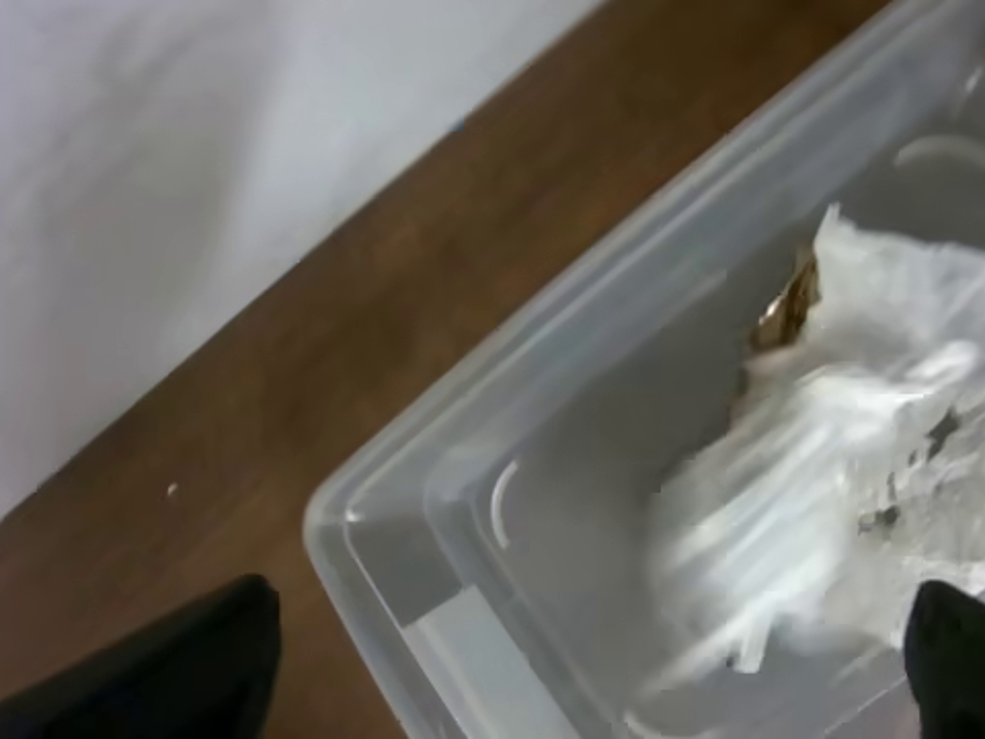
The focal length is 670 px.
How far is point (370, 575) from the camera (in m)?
0.23
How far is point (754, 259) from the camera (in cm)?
30.8
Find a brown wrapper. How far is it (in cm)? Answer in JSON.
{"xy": [784, 308], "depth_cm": 28.6}
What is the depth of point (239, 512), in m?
0.35
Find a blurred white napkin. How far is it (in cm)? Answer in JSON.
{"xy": [903, 483], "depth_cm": 24.5}
